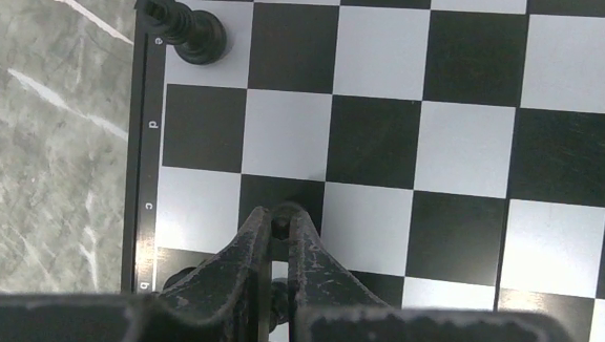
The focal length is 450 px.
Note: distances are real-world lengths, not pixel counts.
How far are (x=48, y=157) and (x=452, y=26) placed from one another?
0.576 ft

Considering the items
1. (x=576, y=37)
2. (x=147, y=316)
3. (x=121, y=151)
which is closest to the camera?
(x=147, y=316)

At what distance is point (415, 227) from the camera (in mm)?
162

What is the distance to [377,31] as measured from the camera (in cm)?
16.0

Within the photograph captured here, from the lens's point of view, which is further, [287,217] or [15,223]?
[15,223]

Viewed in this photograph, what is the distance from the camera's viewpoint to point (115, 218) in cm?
19.7

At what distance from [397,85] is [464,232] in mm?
57

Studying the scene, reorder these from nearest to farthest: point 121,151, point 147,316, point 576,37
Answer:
point 147,316 → point 576,37 → point 121,151

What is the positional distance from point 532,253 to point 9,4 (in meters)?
0.236

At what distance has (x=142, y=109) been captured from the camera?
174mm

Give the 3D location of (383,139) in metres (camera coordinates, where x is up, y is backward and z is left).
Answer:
(0.011, -0.162, -0.029)

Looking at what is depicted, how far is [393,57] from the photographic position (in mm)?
160

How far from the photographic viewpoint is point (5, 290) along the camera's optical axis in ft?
0.681

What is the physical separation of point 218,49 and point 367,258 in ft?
0.307

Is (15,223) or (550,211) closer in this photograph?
(550,211)

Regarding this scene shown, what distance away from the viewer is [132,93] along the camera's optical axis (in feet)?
0.577

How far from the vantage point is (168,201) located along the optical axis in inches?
6.91

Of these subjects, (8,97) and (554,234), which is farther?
(8,97)

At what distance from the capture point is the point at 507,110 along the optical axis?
6.10 inches

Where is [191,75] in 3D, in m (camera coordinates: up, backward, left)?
(0.036, -0.171, 0.042)

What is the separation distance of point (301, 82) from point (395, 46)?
0.116 feet

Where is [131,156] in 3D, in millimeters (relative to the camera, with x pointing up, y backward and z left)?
(6, -178, 67)

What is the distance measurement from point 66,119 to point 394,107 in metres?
0.141
